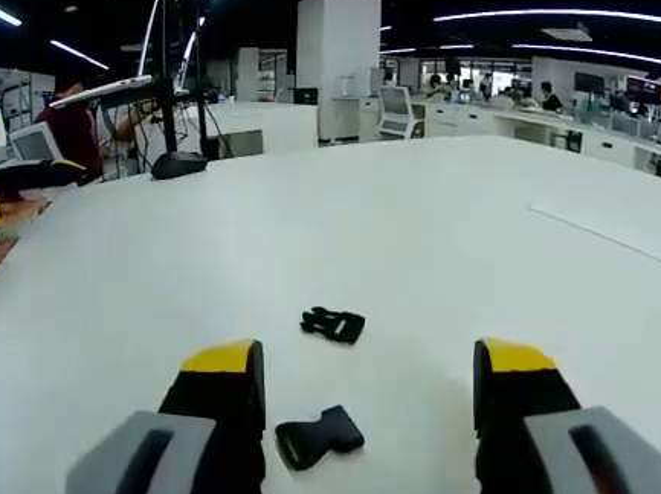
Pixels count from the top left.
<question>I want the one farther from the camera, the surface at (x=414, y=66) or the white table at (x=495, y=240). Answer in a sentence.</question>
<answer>Given the surface at (x=414, y=66) and the white table at (x=495, y=240), the farther one from the lens is the surface at (x=414, y=66).</answer>
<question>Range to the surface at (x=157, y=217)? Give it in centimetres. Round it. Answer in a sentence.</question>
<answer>The distance from the camera to the surface at (x=157, y=217) is 31 cm.</answer>
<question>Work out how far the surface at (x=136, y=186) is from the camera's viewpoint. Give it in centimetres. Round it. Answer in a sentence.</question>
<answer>The camera is separated from the surface at (x=136, y=186) by 43 cm.</answer>
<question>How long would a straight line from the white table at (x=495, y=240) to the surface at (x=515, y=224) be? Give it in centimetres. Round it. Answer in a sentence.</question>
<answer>In the real scene, the white table at (x=495, y=240) and the surface at (x=515, y=224) are separated by 5 cm, point to point.</answer>
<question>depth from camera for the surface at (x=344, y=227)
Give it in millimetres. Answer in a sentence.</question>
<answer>In this image, the depth of the surface at (x=344, y=227) is roughly 280 mm.</answer>
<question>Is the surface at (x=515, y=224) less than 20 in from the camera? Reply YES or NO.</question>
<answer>YES</answer>
